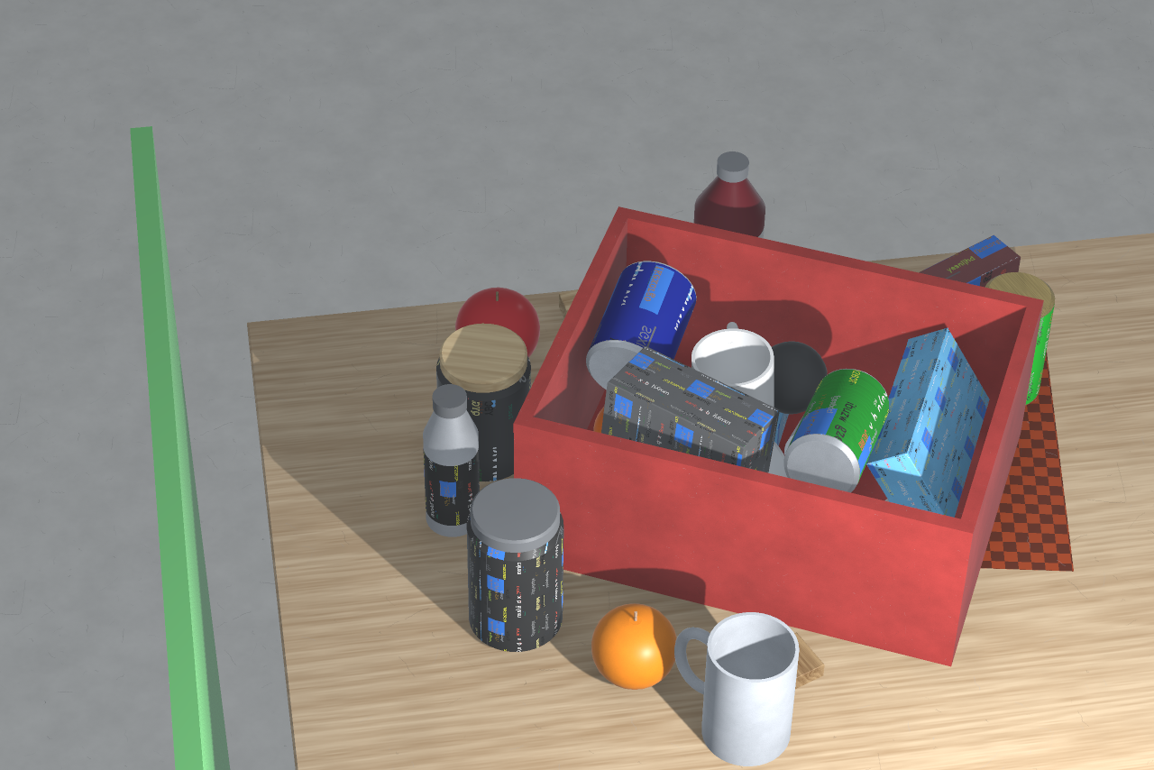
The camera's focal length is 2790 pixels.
**How far does the camera sit from the can at (838, 430)? Use a full sentence.**
Along the camera's viewing axis, the can at (838, 430) is 7.7 ft out.

**How far does the camera sit from the box at (929, 426)? Use a full sentence.**
Along the camera's viewing axis, the box at (929, 426) is 8.0 ft out.

**How far does the camera sit from the bottle at (450, 462)? Use a full sentence.**
Along the camera's viewing axis, the bottle at (450, 462) is 8.0 ft out.

**How far does the camera sit from the point at (559, 313)? Use a full sentence.**
Along the camera's viewing axis, the point at (559, 313) is 9.0 ft out.

